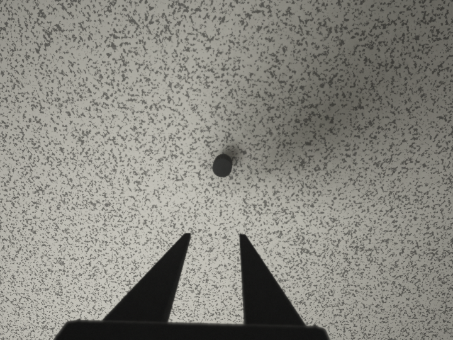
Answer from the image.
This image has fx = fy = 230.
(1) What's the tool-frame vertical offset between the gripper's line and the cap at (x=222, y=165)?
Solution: Moving 1.6 inches up aligns it.
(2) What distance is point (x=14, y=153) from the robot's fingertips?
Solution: 8.3 inches in a straight line.
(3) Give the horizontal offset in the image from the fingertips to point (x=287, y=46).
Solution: From here, 2.2 inches right.
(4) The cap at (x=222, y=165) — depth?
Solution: Approximately 7.7 inches.
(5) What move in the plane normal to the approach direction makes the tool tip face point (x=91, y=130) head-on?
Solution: Translate 4.6 inches left and 2.6 inches up.
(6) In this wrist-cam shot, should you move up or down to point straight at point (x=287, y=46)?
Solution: Up, as the camera sees it.
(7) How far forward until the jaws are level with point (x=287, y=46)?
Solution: That'd be 2.4 inches.
